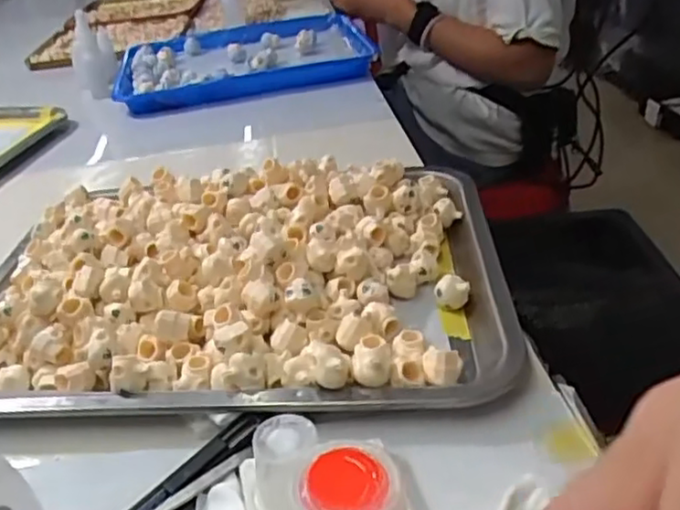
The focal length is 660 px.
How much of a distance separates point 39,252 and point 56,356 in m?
0.113

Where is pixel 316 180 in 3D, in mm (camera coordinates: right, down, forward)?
(-18, -56, 497)

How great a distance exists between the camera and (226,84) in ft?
2.521

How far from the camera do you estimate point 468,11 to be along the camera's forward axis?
0.981 metres

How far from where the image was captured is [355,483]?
0.764 ft

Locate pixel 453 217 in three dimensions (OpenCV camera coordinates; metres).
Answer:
(0.082, -0.027, 0.488)

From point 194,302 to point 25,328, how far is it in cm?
10.1

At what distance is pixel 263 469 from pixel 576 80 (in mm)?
970

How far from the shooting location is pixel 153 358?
384 mm

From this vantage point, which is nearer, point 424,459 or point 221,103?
point 424,459

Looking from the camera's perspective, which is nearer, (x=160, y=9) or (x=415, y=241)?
(x=415, y=241)

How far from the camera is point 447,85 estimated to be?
1.056 metres

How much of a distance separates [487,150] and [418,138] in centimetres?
12.2

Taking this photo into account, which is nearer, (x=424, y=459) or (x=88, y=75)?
(x=424, y=459)

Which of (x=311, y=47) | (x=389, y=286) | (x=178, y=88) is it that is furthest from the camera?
(x=311, y=47)

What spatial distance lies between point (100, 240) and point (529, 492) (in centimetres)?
31.0

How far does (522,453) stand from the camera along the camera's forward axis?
32.9cm

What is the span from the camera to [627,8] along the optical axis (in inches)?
93.87

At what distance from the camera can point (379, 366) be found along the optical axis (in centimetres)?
34.2

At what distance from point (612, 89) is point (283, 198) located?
2.219 m

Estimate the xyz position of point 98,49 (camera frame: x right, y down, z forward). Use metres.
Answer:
(-0.311, -0.264, 0.821)

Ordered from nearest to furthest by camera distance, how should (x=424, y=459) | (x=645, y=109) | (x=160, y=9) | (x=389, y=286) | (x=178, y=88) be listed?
(x=424, y=459) → (x=389, y=286) → (x=178, y=88) → (x=160, y=9) → (x=645, y=109)

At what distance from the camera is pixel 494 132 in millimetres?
1059
